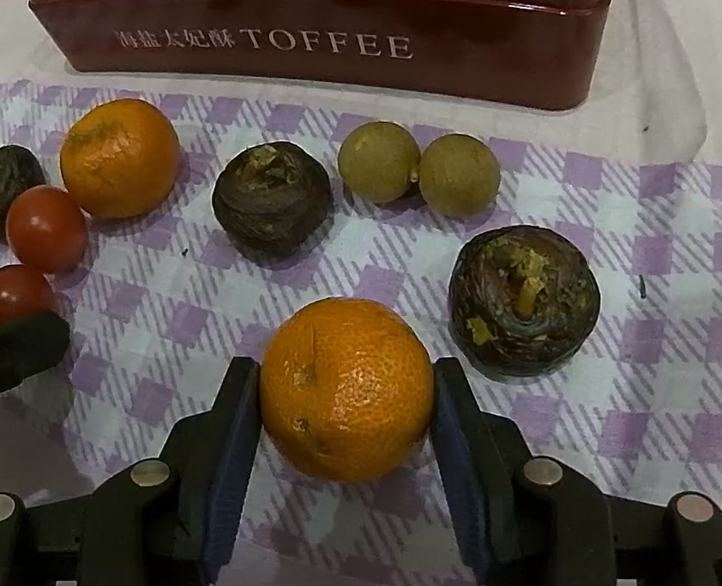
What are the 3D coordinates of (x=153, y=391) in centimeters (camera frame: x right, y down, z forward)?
(-6.1, 3.0, 14.7)

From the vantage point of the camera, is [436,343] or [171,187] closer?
[436,343]

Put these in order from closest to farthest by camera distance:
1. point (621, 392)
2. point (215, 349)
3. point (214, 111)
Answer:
point (621, 392) → point (215, 349) → point (214, 111)

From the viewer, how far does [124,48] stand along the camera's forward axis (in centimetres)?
18.5

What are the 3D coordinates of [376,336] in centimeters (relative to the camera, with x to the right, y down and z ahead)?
(0.3, 0.9, 10.9)

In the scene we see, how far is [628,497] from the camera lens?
0.376 ft

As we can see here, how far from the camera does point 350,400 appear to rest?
0.102 meters

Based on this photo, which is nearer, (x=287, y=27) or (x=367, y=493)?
(x=367, y=493)

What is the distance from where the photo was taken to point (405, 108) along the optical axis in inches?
6.71

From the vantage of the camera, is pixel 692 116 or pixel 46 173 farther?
pixel 46 173

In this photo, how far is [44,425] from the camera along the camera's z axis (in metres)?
0.148

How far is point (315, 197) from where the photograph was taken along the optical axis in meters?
0.146

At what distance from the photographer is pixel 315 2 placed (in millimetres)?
144

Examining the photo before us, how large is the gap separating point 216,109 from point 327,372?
0.124 m

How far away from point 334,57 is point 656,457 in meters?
0.157

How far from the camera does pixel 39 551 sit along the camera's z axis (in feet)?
0.209

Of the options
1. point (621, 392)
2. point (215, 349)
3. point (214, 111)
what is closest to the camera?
point (621, 392)

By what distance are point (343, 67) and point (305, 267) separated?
73 millimetres

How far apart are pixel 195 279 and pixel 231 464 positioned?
0.271 ft

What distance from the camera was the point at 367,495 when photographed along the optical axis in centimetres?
12.9

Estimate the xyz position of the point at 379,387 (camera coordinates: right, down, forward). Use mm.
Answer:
(4, 19, 103)

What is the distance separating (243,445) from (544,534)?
0.189ft

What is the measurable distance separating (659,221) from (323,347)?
0.107 meters
